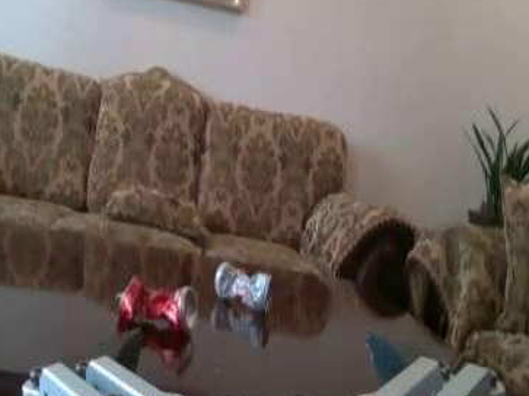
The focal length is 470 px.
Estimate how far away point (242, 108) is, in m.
2.49
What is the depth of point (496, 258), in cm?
157.8
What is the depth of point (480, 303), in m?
1.53
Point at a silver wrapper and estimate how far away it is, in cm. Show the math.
Position in the image: (233, 283)
Endpoints: (215, 279), (268, 293)
Size in the image = sqrt((268 - 215)^2 + (293 - 279)^2) = 55 px
Real size: about 11.5 cm
Depth = focal length * real size / size in the image = 470 * 11.5 / 55 = 98.3 cm
